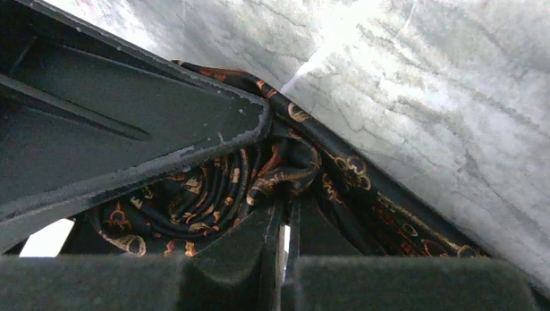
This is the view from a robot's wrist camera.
depth of the spot at (376, 6)
Report lengths in centimetres.
=> 6.2
How far does the camera sit from the spot at (279, 63)? Report lengths in centimetres.
=> 10.2
How far away does the spot at (370, 109) sit from the point where this was shot? Report lengths in centimetres.
=> 8.6
Tell me how far into the scene the spot at (178, 79) sits, measured from the camera. Report lengths in centimetres.
=> 11.9
